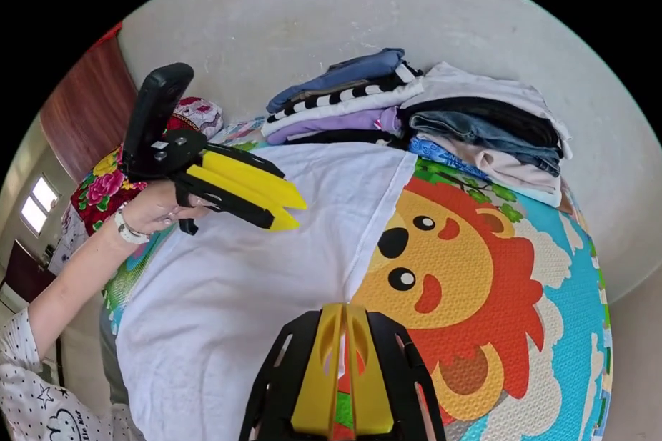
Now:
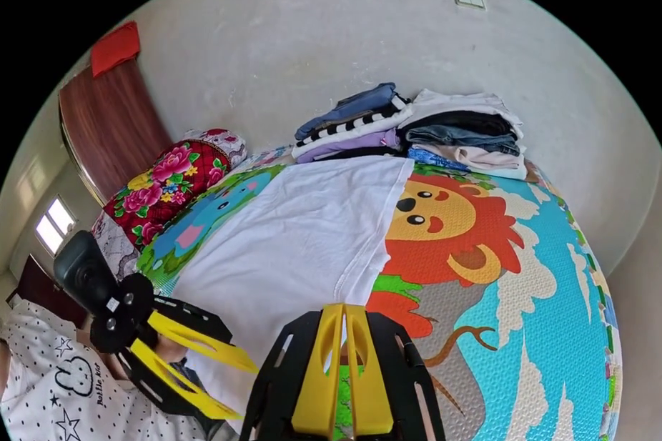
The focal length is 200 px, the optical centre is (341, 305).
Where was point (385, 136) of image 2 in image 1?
[381, 117]
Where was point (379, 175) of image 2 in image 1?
[362, 179]
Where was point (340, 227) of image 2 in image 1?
[288, 280]
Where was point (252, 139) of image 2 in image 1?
[228, 107]
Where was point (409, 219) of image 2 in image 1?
[393, 275]
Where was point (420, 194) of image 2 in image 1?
[419, 217]
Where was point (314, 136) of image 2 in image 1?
[289, 110]
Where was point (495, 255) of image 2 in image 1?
[501, 363]
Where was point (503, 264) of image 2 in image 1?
[507, 381]
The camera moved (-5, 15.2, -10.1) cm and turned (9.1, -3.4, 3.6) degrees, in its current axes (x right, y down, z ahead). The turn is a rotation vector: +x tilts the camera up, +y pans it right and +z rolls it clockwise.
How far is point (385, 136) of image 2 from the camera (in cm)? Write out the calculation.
In image 1: (381, 117)
Lens distortion: too large to triangulate
Estimated depth ≈ 46.3 cm
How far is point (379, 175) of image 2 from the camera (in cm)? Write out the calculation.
In image 1: (362, 179)
Lens distortion: too large to triangulate
Estimated depth ≈ 42.1 cm
